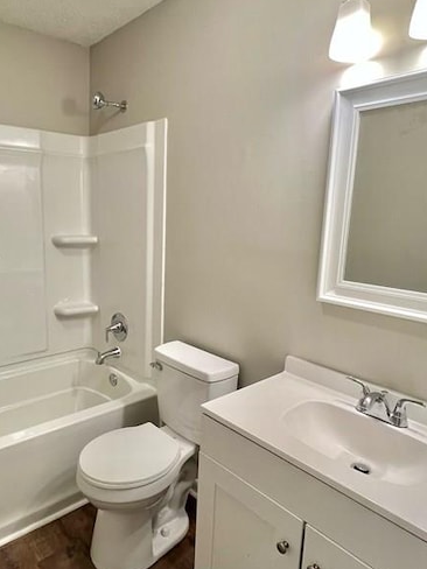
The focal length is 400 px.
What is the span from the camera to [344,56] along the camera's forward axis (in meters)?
1.30

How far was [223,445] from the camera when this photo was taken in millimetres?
1271

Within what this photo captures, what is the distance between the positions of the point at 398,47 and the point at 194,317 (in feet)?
4.32

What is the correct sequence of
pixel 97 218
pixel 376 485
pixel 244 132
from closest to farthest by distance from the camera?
pixel 376 485 < pixel 244 132 < pixel 97 218

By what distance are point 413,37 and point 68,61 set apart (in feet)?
6.64

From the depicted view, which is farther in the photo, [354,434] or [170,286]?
[170,286]

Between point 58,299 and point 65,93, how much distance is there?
1.30 metres

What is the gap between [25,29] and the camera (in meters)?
2.18

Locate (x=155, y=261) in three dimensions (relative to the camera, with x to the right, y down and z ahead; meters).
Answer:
(-0.32, -0.12, 2.15)

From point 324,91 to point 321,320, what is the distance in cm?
80

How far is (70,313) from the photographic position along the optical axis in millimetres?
2509

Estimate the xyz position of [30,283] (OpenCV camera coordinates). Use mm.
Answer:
(-1130, -5, 2358)

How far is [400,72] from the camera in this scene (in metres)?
1.26

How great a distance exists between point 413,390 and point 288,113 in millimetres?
1037

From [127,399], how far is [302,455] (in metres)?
1.22

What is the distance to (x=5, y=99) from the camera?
2.19 meters

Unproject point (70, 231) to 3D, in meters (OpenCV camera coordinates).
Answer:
(-0.94, -0.34, 2.51)

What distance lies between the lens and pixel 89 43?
7.93 feet

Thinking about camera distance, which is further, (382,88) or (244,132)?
(244,132)

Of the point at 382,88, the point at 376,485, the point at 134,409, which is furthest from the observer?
the point at 134,409

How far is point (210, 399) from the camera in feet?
5.67

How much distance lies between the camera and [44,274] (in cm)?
242

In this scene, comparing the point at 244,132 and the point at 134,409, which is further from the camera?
the point at 134,409
